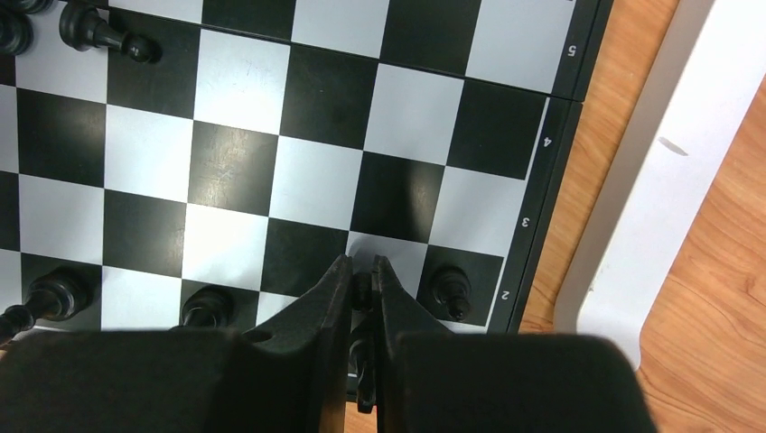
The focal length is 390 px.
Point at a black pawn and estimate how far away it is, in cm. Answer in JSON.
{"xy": [451, 284], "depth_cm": 15.1}
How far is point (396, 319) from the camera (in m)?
0.09
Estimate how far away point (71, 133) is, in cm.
14.2
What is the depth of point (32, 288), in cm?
14.7
